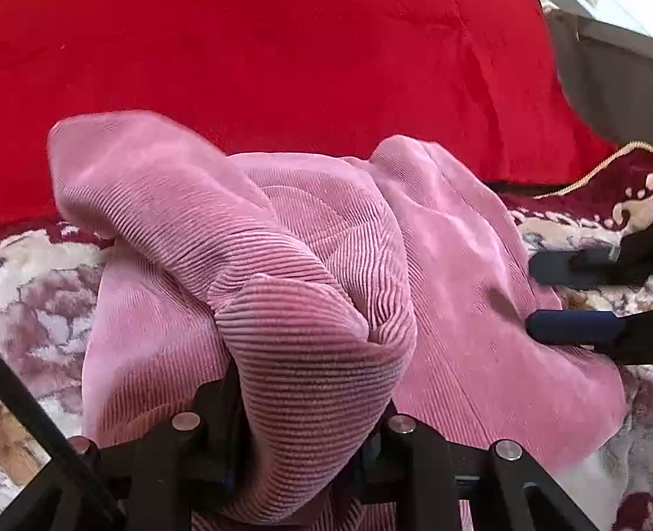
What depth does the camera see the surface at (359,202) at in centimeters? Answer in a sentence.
Relative to the camera, the surface at (359,202) sits at a depth of 18.8 centimetres.
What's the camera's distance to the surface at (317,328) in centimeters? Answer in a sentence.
The surface at (317,328) sits 7.5 centimetres from the camera.
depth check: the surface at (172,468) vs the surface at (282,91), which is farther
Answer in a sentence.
Between the surface at (172,468) and the surface at (282,91), the greater distance from the camera belongs to the surface at (282,91).
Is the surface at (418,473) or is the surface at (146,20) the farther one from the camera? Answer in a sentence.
Comparing the surface at (146,20) and the surface at (418,473), the more distant object is the surface at (146,20).
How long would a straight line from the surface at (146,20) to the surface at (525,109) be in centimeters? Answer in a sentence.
The segment joining the surface at (146,20) and the surface at (525,109) has a length of 58.2 centimetres.
